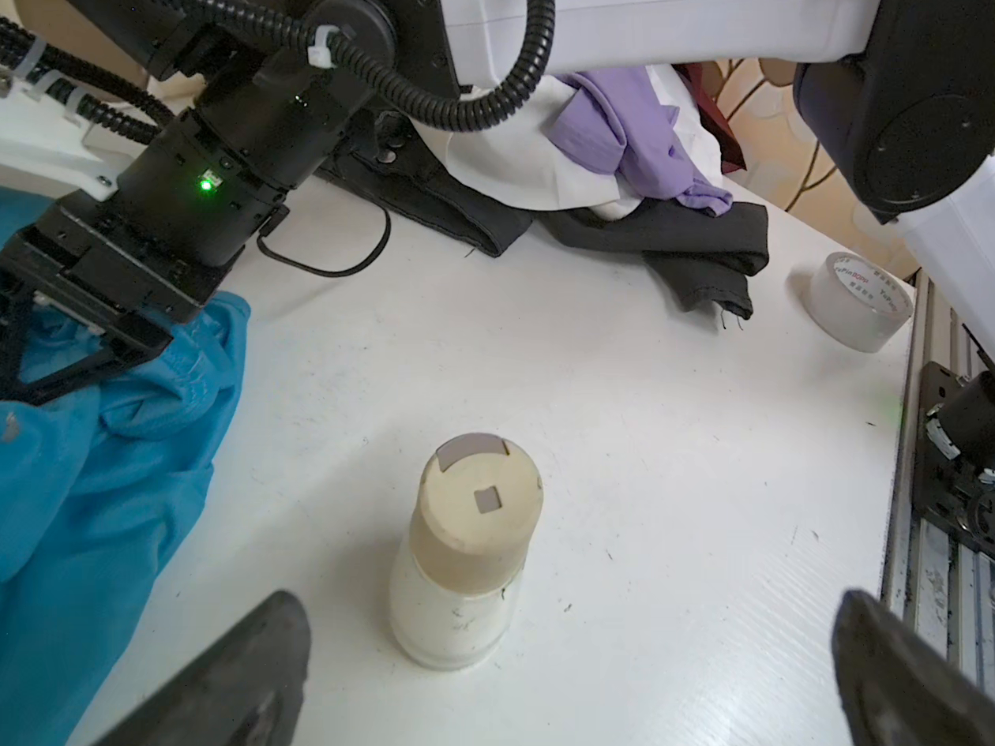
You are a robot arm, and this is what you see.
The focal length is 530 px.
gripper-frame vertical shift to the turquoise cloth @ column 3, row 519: down by 8.2 centimeters
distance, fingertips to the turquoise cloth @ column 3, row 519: 27.0 centimeters
